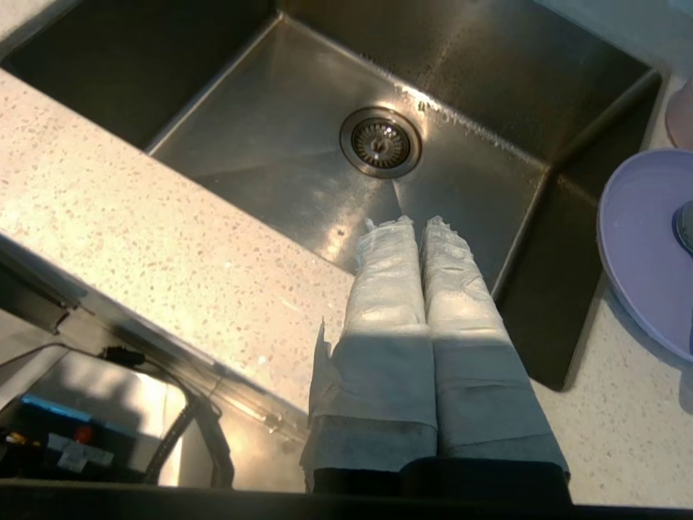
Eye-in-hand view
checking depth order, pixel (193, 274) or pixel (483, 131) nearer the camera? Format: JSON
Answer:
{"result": "pixel (193, 274)"}
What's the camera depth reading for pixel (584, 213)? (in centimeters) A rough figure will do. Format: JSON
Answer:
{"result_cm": 50}
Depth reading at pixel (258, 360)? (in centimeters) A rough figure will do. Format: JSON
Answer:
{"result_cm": 31}
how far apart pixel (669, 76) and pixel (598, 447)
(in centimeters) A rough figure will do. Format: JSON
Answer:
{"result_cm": 42}
